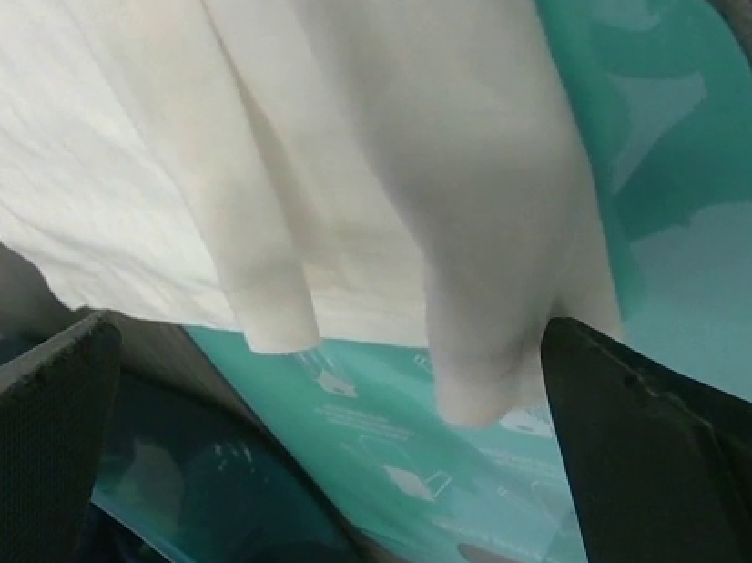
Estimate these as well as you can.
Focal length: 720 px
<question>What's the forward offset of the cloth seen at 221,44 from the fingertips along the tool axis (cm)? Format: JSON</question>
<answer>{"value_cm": 6.2}</answer>
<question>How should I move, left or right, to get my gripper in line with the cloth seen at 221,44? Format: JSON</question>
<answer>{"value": "left"}</answer>
